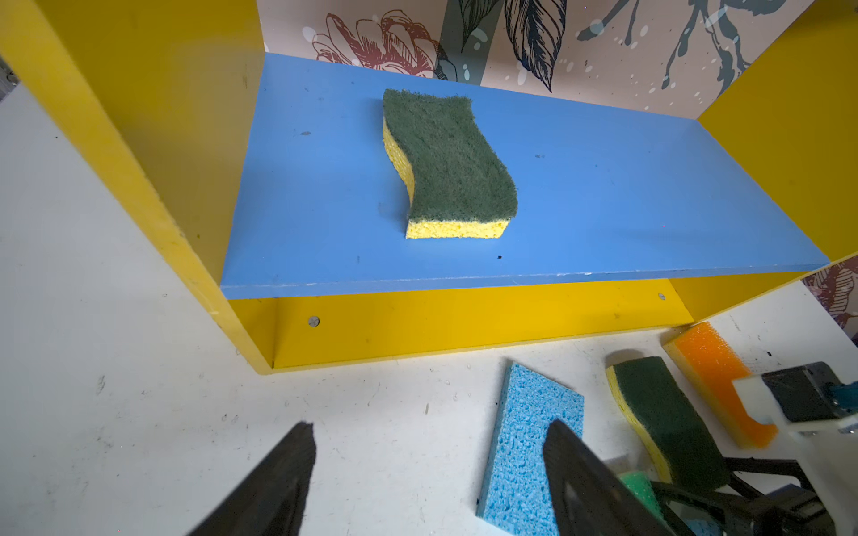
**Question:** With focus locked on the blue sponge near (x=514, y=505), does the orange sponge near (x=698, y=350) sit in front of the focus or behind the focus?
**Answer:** behind the focus

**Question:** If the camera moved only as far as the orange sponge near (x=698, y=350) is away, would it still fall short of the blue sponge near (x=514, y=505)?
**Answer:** no

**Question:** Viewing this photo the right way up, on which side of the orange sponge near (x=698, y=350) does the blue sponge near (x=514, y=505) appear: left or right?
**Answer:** left

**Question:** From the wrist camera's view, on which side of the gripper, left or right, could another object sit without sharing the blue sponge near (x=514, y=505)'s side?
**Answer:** left

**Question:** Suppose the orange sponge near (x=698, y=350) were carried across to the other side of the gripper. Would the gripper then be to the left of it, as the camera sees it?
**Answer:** no

